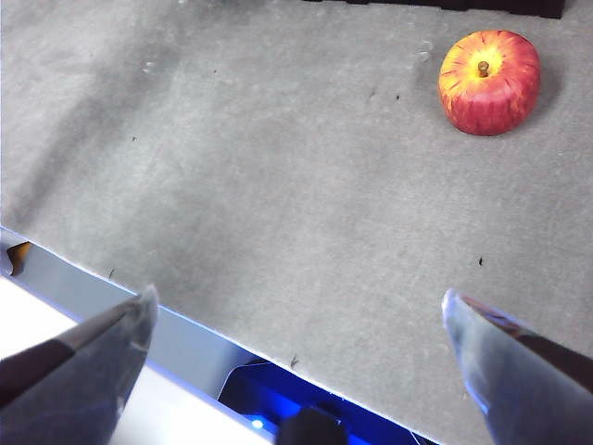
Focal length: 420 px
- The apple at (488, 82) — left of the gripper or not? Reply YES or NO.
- NO
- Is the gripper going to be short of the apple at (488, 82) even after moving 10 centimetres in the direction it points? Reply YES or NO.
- YES
